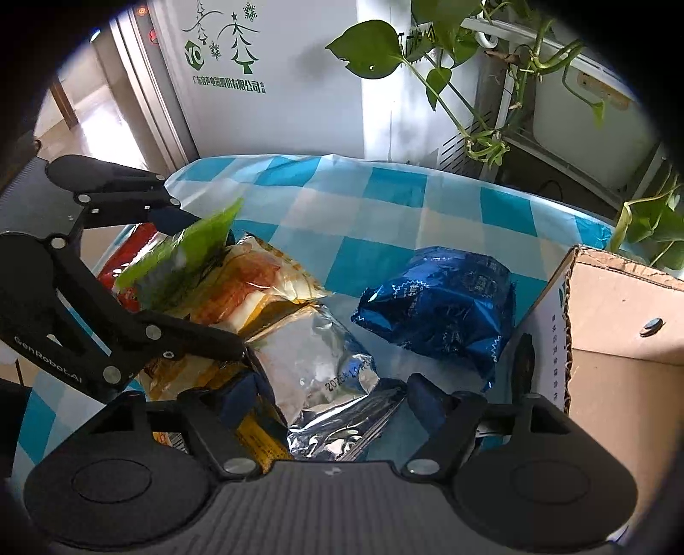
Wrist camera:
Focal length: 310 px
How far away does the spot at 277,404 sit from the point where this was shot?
The camera is 12.1 centimeters from the spot at 277,404.
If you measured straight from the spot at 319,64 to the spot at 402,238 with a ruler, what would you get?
Somewhere around 18.8 centimeters.
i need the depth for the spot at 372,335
19.0 centimeters, roughly.
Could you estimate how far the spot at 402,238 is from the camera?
The depth is 24.3 centimeters.
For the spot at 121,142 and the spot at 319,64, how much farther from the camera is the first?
Looks like 70.9 centimeters.
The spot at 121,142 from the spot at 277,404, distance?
Looks like 133.2 centimeters.
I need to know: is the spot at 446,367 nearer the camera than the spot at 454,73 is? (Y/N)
Y
